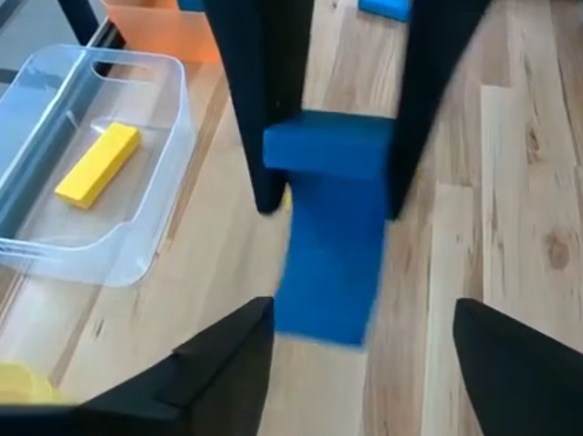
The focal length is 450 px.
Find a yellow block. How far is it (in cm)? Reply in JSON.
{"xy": [84, 182], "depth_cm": 39.9}
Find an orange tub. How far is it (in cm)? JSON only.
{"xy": [167, 31], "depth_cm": 47.1}
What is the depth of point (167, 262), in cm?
37.9
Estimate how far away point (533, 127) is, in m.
0.46
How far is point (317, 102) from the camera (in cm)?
47.5
